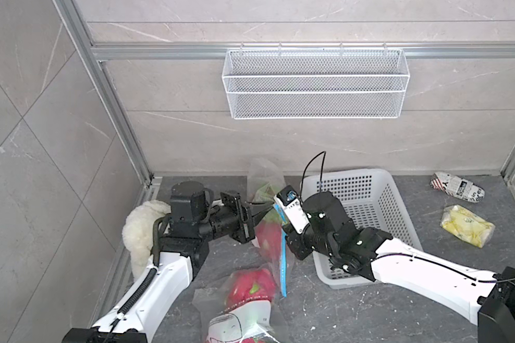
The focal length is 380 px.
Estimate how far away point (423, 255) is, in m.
0.580
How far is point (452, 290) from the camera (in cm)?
52.1
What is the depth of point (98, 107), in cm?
102.6
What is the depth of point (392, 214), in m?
1.053
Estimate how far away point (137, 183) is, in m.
1.244
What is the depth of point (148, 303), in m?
0.507
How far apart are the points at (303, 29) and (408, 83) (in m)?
0.281
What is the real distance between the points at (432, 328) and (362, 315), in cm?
16.8
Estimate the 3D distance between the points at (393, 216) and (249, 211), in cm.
46.0
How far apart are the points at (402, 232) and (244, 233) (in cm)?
44.9
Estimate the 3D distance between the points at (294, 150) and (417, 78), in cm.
41.5
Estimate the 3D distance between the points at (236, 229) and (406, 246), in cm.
33.1
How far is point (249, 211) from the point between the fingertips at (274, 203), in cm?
8.5
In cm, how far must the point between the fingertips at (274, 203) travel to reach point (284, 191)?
9.2
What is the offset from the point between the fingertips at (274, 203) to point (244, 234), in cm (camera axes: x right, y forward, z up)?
-5.3, -6.5, -6.1
